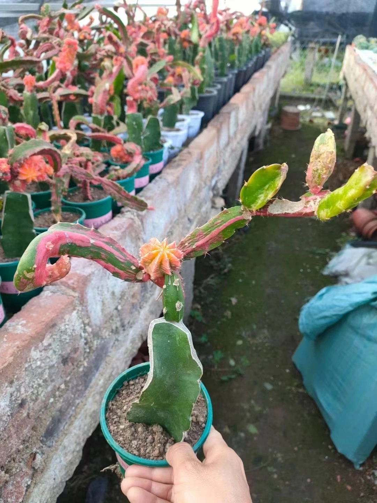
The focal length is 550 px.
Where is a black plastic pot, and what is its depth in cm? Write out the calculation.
Position in the image: (207, 104)
Edges: (203, 125), (210, 88)
Size in pixels = √((210 − 203)² + (125 − 88)²) = 38 px
Actual size ≈ 9.0 cm
Distance from the camera = focal length × actual size / size in pixels = 550 × 9.0 / 38 = 130.3 cm
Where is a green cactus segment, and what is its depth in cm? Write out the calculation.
Position in the image: (73, 247)
Edges: (19, 260), (132, 255)
Size in pixels = √((132 − 19)² + (260 − 255)²) = 113 px
Actual size ≈ 9.2 cm
Distance from the camera = focal length × actual size / size in pixels = 550 × 9.2 / 113 = 44.8 cm
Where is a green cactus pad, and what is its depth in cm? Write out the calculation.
Position in the image: (169, 379)
Edges: (165, 429), (174, 323)
Size in pixels = √((174 − 165)² + (429 − 323)²) = 106 px
Actual size ≈ 9.4 cm
Distance from the camera = focal length × actual size / size in pixels = 550 × 9.4 / 106 = 48.8 cm
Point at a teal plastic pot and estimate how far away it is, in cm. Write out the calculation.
Position in the image: (117, 449)
Edges: (100, 409), (207, 436)
Size in pixels = √((207 − 100)² + (436 − 409)²) = 110 px
Actual size ≈ 10.7 cm
Distance from the camera = focal length × actual size / size in pixels = 550 × 10.7 / 110 = 53.5 cm
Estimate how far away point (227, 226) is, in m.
0.46
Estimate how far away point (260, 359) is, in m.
1.21
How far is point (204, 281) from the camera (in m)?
1.47
